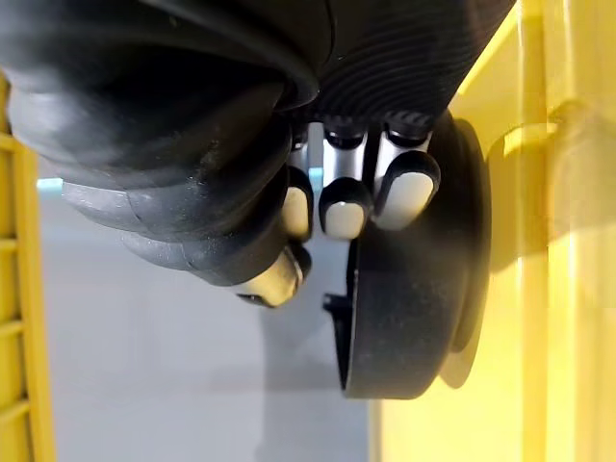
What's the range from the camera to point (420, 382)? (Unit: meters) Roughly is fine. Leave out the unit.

0.15

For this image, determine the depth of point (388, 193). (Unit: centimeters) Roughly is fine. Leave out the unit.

11

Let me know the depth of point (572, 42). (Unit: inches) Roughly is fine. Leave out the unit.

4

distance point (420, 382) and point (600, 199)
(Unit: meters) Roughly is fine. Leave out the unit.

0.11

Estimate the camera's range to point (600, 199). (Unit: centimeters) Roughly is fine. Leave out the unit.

10

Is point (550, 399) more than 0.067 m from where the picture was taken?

yes

